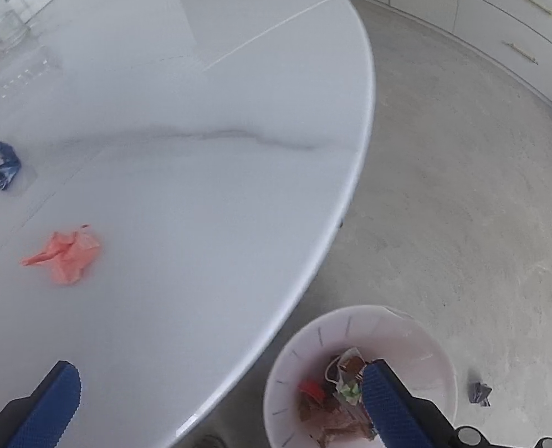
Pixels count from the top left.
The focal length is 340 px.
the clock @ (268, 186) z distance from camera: clock not visible
small dark scrap position in the image: (480, 392)
distance from camera to the point at (48, 236): 25.7 cm
closer one (the white bin @ (432, 341), the point at (86, 309)): the point at (86, 309)
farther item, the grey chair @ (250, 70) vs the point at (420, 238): not in the image
the point at (421, 183) camera distance: 111.7 cm
